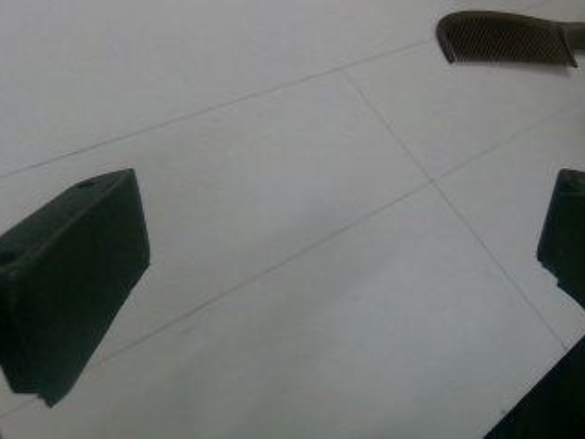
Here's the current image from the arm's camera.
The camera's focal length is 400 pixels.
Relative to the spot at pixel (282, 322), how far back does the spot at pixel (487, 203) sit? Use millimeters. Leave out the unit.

49

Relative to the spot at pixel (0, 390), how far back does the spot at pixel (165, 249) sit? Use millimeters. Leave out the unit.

34

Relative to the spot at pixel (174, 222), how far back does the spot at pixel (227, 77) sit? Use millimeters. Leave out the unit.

45

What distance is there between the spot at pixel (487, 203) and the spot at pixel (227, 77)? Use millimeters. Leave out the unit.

163

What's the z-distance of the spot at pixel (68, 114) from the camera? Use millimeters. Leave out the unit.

198

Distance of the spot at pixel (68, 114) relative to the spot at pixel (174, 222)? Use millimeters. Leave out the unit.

78

